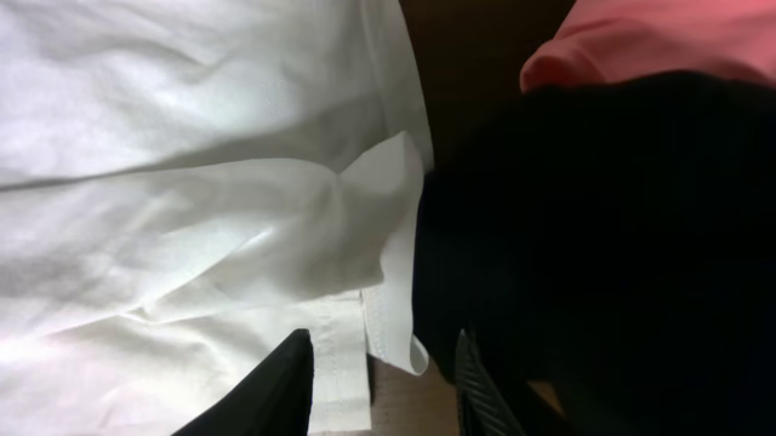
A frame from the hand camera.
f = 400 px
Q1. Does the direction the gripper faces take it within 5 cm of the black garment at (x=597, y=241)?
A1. nope

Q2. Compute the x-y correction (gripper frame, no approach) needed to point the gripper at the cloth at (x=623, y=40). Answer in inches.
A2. 3.5 in right, 2.8 in up

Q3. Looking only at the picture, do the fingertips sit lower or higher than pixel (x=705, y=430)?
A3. higher

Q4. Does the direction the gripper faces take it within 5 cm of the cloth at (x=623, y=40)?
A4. nope

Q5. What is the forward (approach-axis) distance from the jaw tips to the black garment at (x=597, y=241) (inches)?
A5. approximately 1.7 in

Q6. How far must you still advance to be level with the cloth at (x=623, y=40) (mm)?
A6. approximately 87 mm

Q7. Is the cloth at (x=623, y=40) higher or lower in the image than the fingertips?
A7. higher

